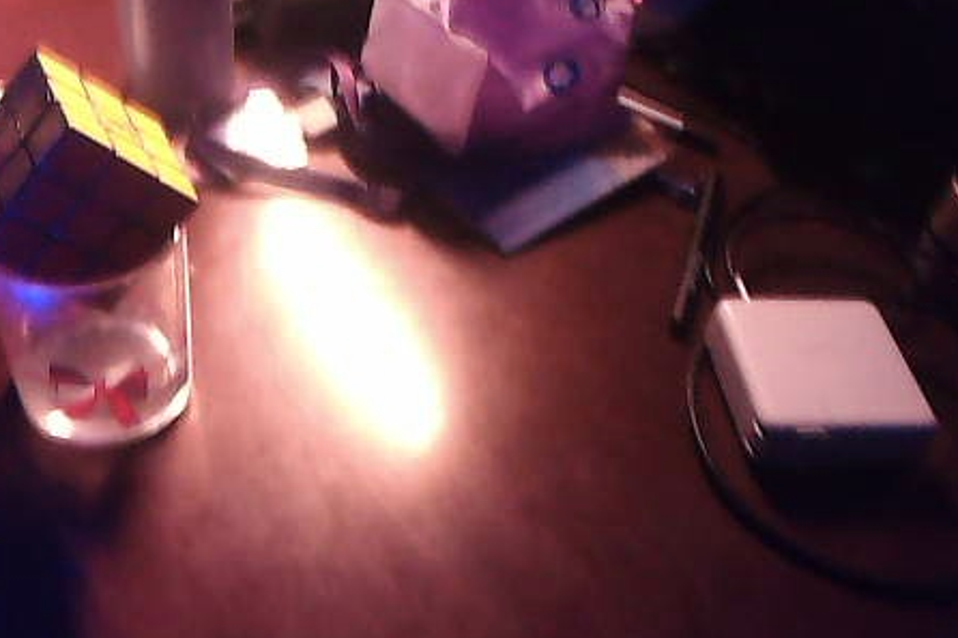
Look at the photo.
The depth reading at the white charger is 429 millimetres.
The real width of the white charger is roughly 82 millimetres.
